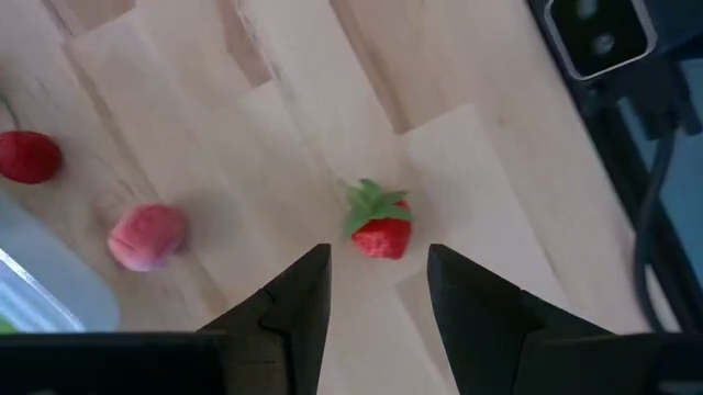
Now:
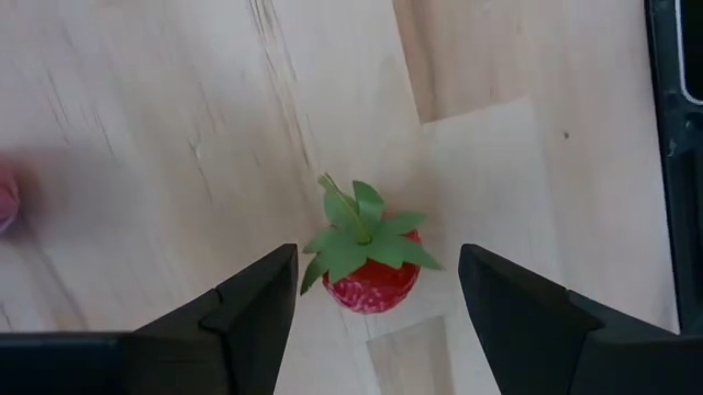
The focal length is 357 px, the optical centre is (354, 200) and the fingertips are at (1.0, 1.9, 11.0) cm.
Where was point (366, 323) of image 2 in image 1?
[391, 270]
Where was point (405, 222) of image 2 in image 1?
[395, 196]
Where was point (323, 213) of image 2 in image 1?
[347, 204]
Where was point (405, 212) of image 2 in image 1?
[395, 191]
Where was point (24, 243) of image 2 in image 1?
[187, 256]
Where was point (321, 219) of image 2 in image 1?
[346, 208]
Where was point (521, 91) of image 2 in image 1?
[461, 98]
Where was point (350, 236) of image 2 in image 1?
[362, 211]
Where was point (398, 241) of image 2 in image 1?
[392, 208]
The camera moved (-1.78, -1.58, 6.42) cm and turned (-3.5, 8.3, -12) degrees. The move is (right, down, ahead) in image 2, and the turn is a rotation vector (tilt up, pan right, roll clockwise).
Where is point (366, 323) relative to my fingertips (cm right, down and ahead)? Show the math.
Match in image 1: (391, 270)
Lens distortion: small
With the camera's turn undone = (391, 270) rotated by (3.5, -8.3, 12) degrees = (326, 248)
Parallax in y = 248 - 323 = -75 px
Pixels from centre = 248 - 200 = 48 px
Depth = (focal length * move down - pixels from centre * move ahead) / parallax = (357 * (-1.58) - 48 * 6.42) / (-75) = (-564.06 - 308.16) / (-75) = -872.22 / (-75) = 11.6 cm
Right of the camera = (x - centre x) * depth / focal length = (366 - 354) * 11.6 / 357 = 0.4 cm
Down from the camera = (y - centre y) * depth / focal length = (323 - 200) * 11.6 / 357 = 4.0 cm
From the fingertips = (right, down, depth) - fingertips = (0.4, 4.0, 11.6) - (1.0, 1.9, 11.0) = (-0.6, 2.1, 0.6) cm
Would closing now pinch that exact spot? no
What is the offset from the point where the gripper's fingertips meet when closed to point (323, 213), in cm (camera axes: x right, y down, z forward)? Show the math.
Match in image 1: (347, 204)
Lens distortion: small
With the camera's turn undone = (347, 204) rotated by (3.5, -8.3, 12) degrees = (297, 175)
Parallax in y = 175 - 213 = -38 px
Pixels from centre = 175 - 200 = -25 px
Depth = (focal length * move down - pixels from centre * move ahead) / parallax = (357 * (-1.58) - (-25) * 6.42) / (-38) = (-564.06 - (-160.5)) / (-38) = -403.56 / (-38) = 10.6 cm
Right of the camera = (x - centre x) * depth / focal length = (323 - 354) * 10.6 / 357 = -0.9 cm
Down from the camera = (y - centre y) * depth / focal length = (213 - 200) * 10.6 / 357 = 0.4 cm
From the fingertips = (right, down, depth) - fingertips = (-0.9, 0.4, 10.6) - (1.0, 1.9, 11.0) = (-1.9, -1.5, -0.4) cm
Would closing now pinch that exact spot? maybe
